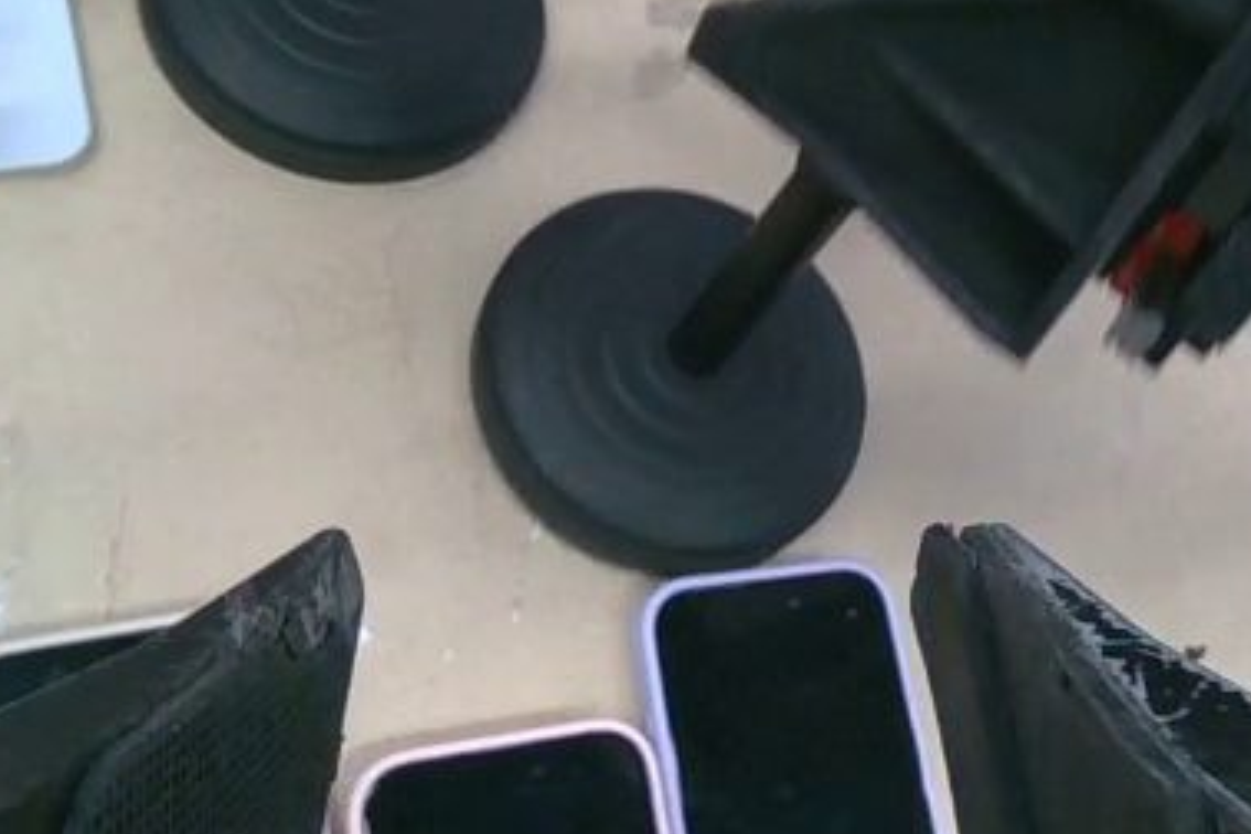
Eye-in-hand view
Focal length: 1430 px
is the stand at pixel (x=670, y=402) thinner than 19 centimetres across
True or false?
true
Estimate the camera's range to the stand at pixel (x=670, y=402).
38.5 centimetres
